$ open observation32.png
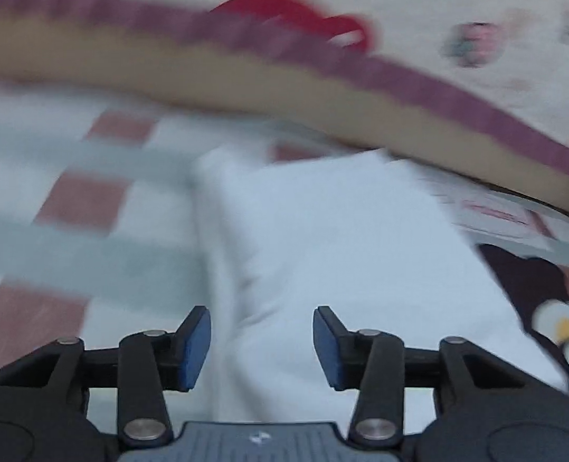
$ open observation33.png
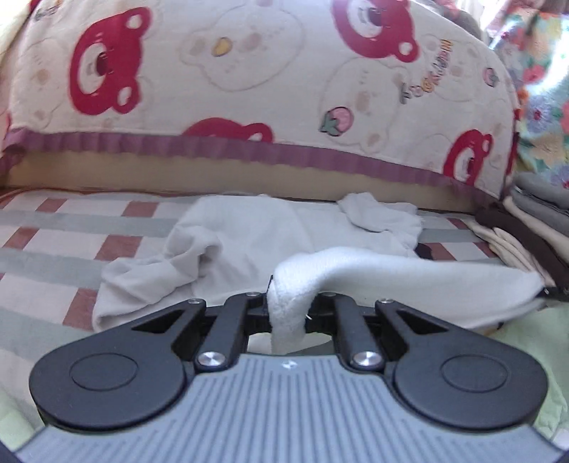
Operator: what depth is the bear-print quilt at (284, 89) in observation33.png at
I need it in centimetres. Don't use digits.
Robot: Forty-nine centimetres.
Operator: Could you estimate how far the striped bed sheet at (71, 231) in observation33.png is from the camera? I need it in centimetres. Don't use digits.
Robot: Thirty-five centimetres.
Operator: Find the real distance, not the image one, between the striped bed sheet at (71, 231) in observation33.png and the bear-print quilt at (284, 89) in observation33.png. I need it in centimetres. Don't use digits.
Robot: Forty-nine centimetres.
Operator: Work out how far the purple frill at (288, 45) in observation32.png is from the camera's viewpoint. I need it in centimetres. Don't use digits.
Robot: Forty-three centimetres.
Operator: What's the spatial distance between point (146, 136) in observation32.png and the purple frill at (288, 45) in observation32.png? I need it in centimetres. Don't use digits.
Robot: Twenty centimetres.
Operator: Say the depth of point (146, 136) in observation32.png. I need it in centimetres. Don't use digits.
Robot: Thirty-nine centimetres.
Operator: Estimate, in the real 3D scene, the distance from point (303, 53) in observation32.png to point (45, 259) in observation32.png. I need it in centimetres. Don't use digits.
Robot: Thirty-six centimetres.
